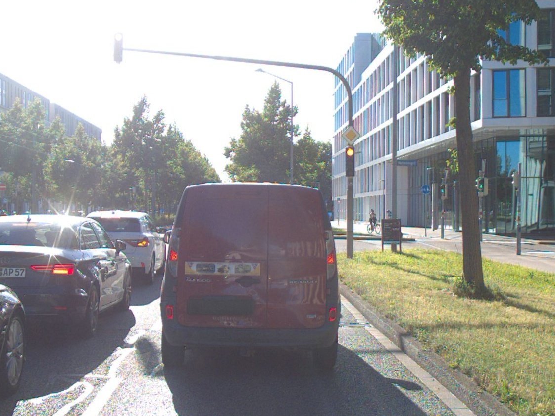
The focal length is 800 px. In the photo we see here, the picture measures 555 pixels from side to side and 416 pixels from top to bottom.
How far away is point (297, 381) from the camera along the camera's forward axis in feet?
24.1

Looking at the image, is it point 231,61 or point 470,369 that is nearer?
point 470,369

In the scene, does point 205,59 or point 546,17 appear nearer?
point 546,17

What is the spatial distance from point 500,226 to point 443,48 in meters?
43.0

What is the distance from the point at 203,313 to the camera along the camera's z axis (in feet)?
24.6

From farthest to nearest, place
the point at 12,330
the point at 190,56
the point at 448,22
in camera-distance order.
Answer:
the point at 190,56 > the point at 448,22 > the point at 12,330

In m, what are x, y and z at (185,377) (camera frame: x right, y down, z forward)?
(-0.87, 1.53, 7.55)

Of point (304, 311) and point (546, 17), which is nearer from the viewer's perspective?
point (304, 311)

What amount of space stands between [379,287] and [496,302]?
9.01 ft

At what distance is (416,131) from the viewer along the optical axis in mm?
70625

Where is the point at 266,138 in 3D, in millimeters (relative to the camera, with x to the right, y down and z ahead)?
(-946, -5551, 66913)

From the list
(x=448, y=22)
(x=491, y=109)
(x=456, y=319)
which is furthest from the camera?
(x=491, y=109)

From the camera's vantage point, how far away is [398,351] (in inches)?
358

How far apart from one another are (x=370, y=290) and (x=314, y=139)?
52693mm

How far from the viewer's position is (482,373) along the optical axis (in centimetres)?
702

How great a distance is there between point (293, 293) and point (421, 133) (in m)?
62.3

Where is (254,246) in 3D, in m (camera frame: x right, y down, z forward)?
(-0.21, 0.34, 7.43)

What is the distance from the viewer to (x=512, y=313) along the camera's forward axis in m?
11.3

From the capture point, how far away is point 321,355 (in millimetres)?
7941

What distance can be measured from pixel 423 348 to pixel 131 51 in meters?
16.9

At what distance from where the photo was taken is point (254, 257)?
7.43 meters

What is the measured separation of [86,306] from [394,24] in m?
8.62

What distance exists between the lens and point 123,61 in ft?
75.8
